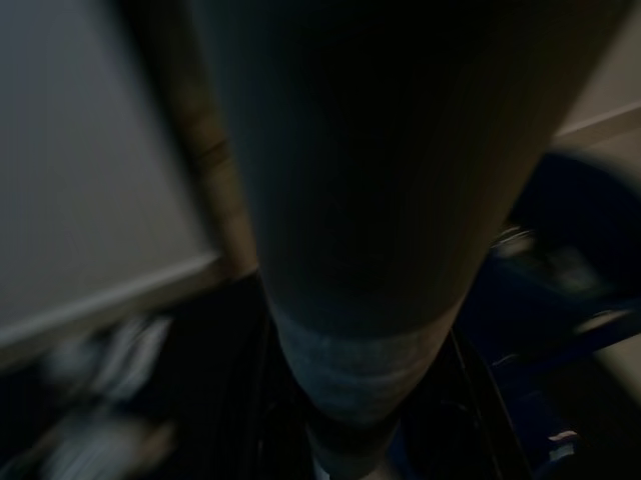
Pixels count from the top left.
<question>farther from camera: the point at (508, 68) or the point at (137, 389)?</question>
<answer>The point at (137, 389)</answer>
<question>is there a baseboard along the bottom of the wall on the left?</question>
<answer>Yes, there is.</answer>
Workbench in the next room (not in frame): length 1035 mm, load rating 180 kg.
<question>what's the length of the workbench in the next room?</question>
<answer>The workbench is 1035 mm long.</answer>
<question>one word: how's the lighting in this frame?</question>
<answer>Dark</answer>
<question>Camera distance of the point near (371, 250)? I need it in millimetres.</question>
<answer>49 mm</answer>
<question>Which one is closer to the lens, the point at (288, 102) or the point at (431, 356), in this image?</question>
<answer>The point at (288, 102)</answer>
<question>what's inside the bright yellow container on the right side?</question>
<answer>It's dark blue, not yellow; contents are too blurry to identify.</answer>
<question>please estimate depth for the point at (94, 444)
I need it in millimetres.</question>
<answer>609 mm</answer>
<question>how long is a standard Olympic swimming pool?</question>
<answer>50 metres</answer>
